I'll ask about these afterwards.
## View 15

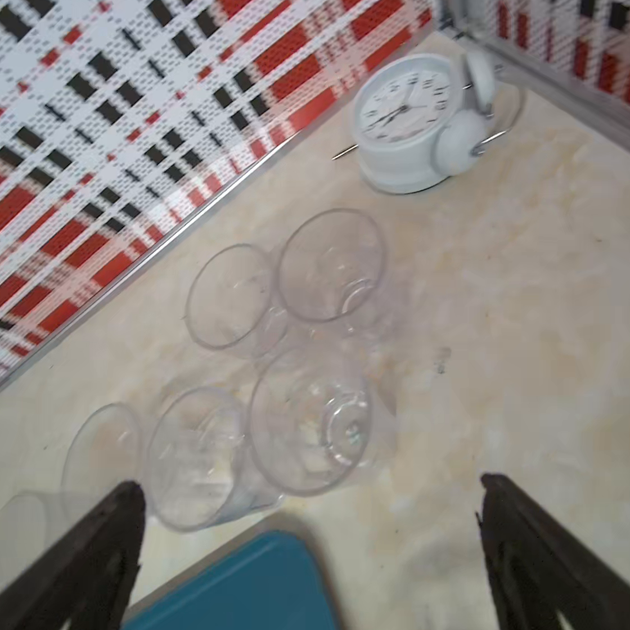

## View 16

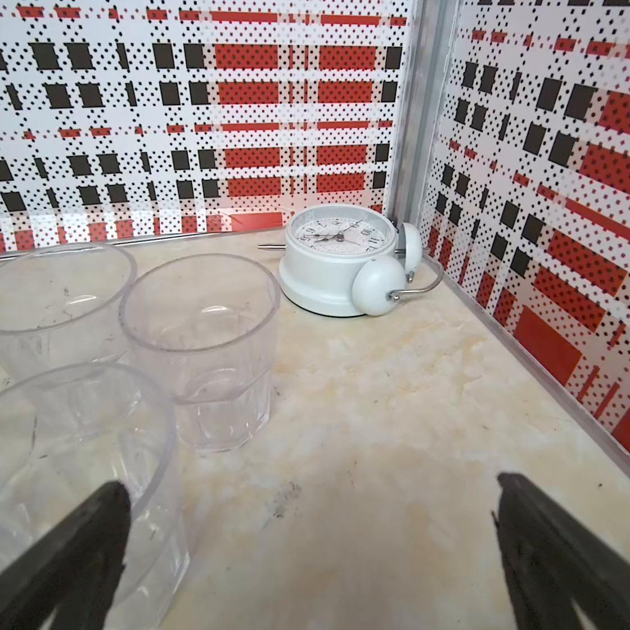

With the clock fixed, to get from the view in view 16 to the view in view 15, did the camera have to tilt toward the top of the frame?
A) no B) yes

A

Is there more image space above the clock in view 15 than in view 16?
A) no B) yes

A

